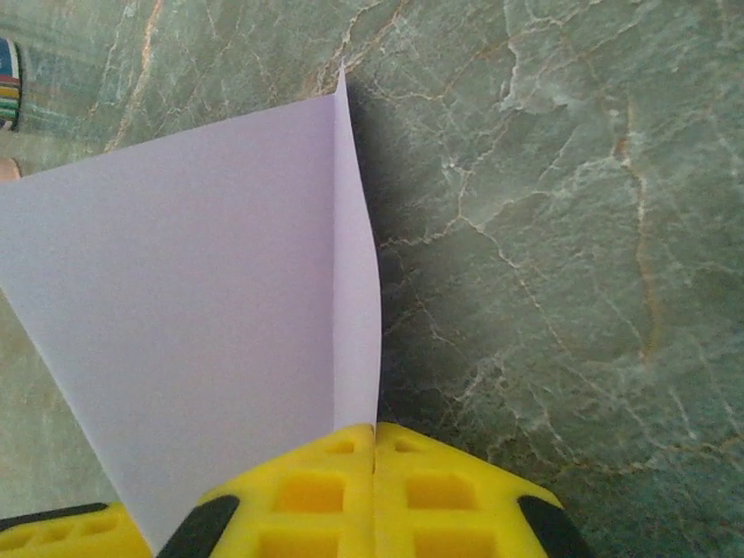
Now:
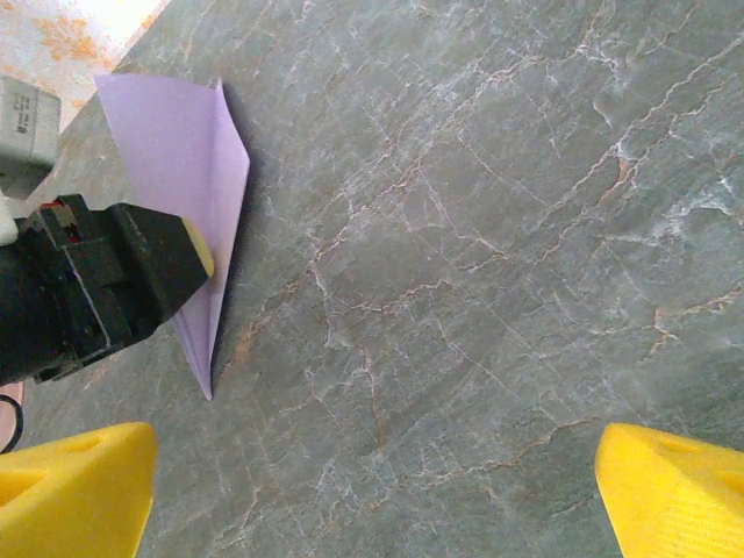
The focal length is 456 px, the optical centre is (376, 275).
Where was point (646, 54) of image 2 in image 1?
out of view
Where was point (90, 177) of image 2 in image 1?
out of view
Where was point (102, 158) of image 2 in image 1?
out of view
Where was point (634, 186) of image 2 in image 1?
out of view
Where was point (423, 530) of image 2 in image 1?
out of view
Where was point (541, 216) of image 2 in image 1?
out of view
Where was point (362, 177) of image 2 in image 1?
out of view
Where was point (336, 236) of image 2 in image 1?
out of view
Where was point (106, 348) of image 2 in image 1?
moved
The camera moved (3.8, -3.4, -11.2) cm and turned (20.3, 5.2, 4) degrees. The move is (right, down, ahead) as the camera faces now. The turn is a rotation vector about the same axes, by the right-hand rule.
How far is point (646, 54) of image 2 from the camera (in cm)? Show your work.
In image 1: out of view, so can't triangulate
Estimated depth ≈ 15.3 cm
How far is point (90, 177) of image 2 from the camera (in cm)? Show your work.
In image 1: out of view, so can't triangulate
Estimated depth ≈ 43.1 cm
